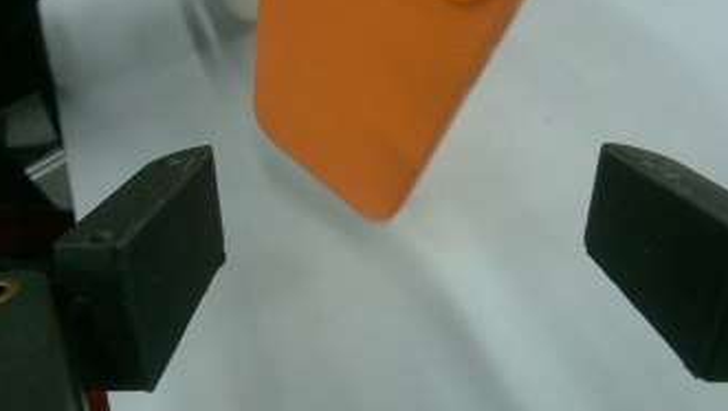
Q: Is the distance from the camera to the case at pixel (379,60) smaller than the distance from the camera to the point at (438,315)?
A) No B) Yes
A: B
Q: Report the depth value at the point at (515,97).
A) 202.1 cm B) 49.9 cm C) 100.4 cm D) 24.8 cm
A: D
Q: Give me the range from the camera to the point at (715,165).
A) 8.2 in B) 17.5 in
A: A
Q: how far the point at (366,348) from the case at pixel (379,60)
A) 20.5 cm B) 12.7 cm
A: B
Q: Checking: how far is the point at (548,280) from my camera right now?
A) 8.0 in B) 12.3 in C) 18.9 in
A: A
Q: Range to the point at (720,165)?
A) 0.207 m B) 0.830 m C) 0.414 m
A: A
